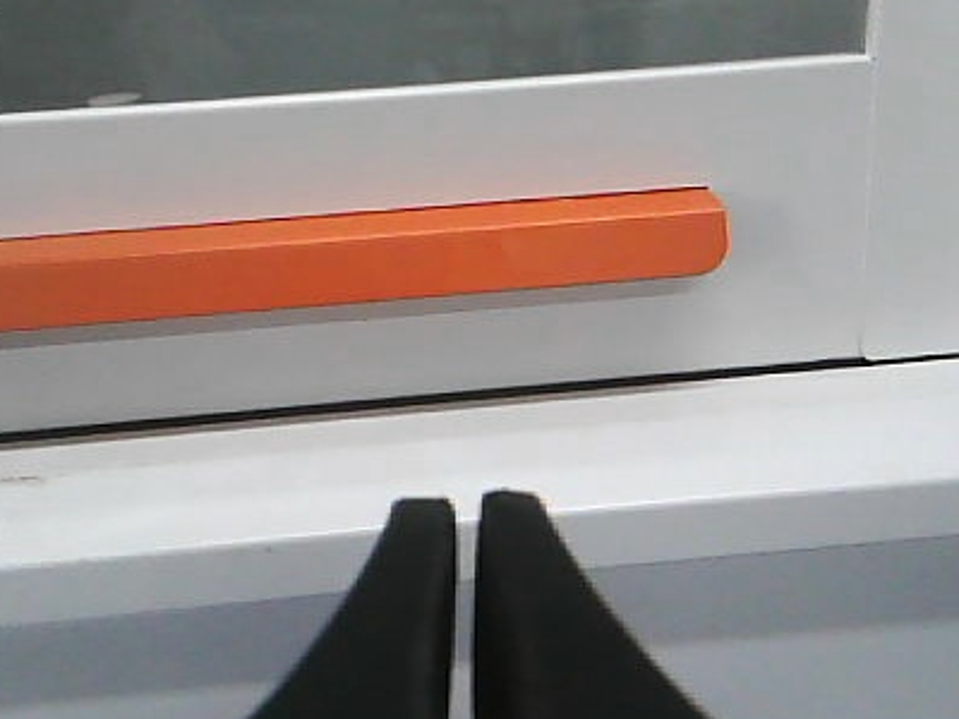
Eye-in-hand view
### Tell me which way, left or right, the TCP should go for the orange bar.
left

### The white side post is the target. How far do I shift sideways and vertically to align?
right: 0.156 meters and up: 0.009 meters

